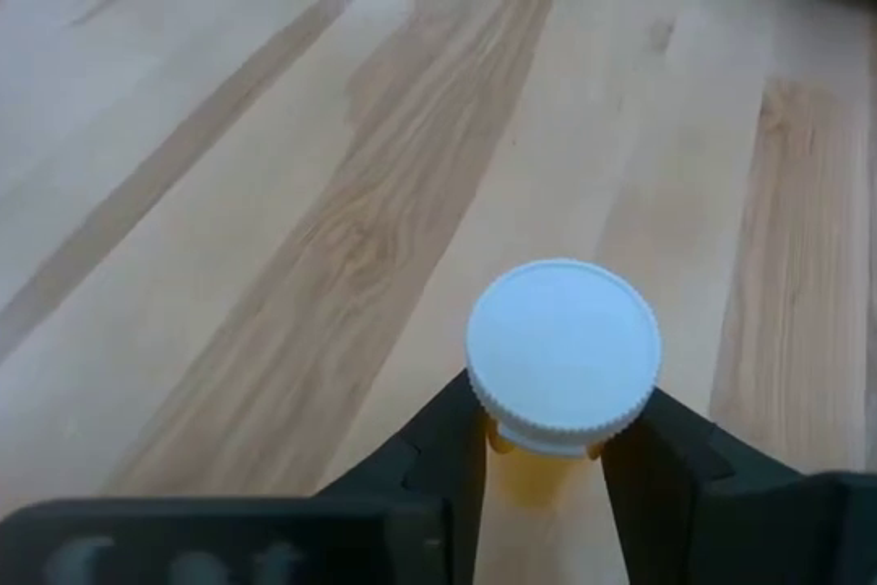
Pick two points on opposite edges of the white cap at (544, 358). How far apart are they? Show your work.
Real span ≈ 2.5 cm
Opposite edges: (466, 358), (660, 358)
Span in the image = 660 − 466 = 194 px
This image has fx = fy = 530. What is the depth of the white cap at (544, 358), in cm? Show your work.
Distance from the camera = focal length × real span / span in the image = 530 × 2.5 / 194 = 6.8 cm
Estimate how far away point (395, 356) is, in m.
0.133
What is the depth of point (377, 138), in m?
0.169
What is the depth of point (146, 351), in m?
0.129
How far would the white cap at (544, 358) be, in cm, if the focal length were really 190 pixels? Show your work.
Distance from the camera = focal length × real span / span in the image = 190 × 2.5 / 194 = 2.4 cm
